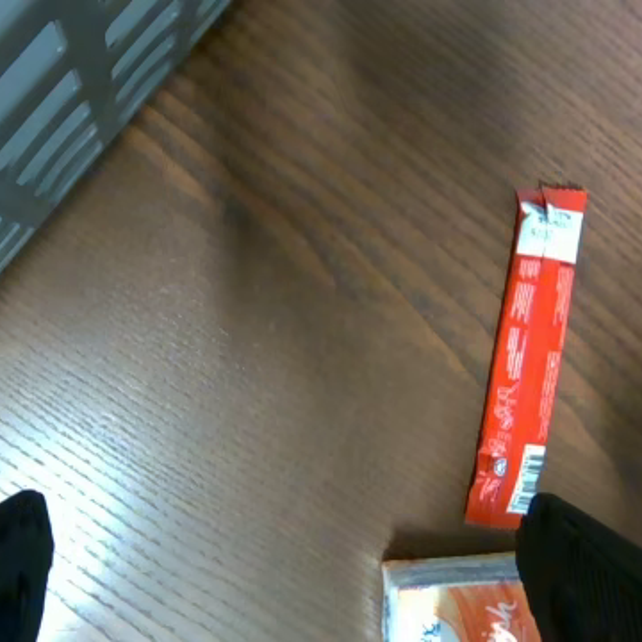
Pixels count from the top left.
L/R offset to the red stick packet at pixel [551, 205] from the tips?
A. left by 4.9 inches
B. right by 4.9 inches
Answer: B
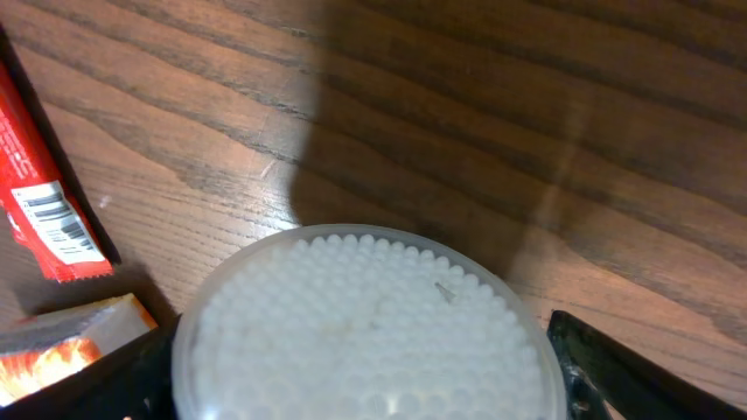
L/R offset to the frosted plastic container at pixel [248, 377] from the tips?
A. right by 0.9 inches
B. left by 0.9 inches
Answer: B
